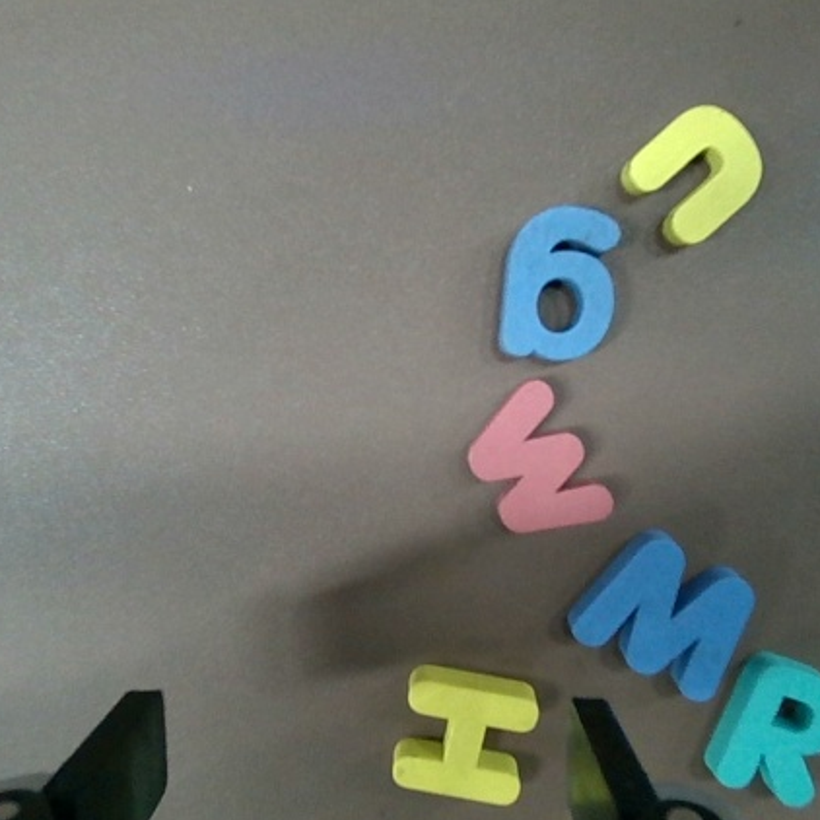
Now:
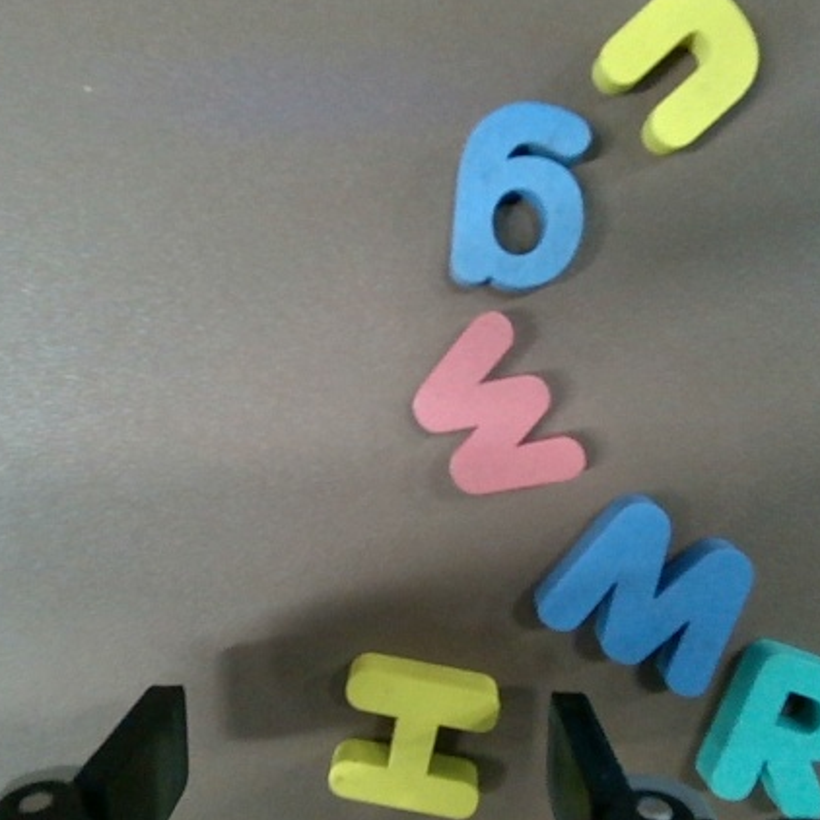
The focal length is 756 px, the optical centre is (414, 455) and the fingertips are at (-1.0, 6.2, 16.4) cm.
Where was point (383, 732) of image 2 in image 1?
[437, 731]
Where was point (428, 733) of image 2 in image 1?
[477, 733]
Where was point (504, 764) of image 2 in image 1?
[541, 758]
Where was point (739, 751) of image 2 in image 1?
[740, 746]
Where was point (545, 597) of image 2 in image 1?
[577, 618]
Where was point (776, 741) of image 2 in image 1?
[772, 738]
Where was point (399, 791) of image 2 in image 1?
[452, 782]
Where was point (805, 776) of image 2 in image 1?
[797, 767]
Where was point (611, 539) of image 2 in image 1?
[634, 569]
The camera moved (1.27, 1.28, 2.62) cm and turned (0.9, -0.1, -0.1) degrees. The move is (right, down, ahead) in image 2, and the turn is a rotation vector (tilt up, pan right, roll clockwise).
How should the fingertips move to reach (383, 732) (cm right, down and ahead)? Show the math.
In image 1: (437, 731)
Lens distortion: small
Without the rotation = (437, 731) rotated by (-0.9, 0.1, 0.1) degrees = (438, 745)
Disparity in x = 438 - 383 = 55 px
Pixels from centre = 438 - 414 = 24 px
Depth = (focal length * move right - pixels from centre * move ahead) / disparity = (756 * 1.27 - 24 * 2.62) / 55 = (960.12 - 62.88) / 55 = 897.24 / 55 = 16.3 cm
Right of the camera = (x - centre x) * depth / focal length = (383 - 414) * 16.3 / 756 = -0.7 cm
Down from the camera = (y - centre y) * depth / focal length = (732 - 455) * 16.3 / 756 = 6.0 cm
Offset = (right, down, depth) - fingertips = (-0.7, 6.0, 16.3) - (-1.0, 6.2, 16.4) = (0.3, -0.2, -0.1) cm
Is that point where the fingertips would close? yes
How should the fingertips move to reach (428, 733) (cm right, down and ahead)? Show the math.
In image 1: (477, 733)
Lens distortion: small
Without the rotation = (477, 733) rotated by (-0.9, 0.1, 0.1) degrees = (478, 747)
Disparity in x = 478 - 428 = 50 px
Pixels from centre = 478 - 414 = 64 px
Depth = (focal length * move right - pixels from centre * move ahead) / disparity = (756 * 1.27 - 64 * 2.62) / 50 = (960.12 - 167.68) / 50 = 792.44 / 50 = 15.8 cm
Right of the camera = (x - centre x) * depth / focal length = (428 - 414) * 15.8 / 756 = 0.3 cm
Down from the camera = (y - centre y) * depth / focal length = (733 - 455) * 15.8 / 756 = 5.8 cm
Offset = (right, down, depth) - fingertips = (0.3, 5.8, 15.8) - (-1.0, 6.2, 16.4) = (1.3, -0.4, -0.6) cm
Is that point where the fingertips would close? yes
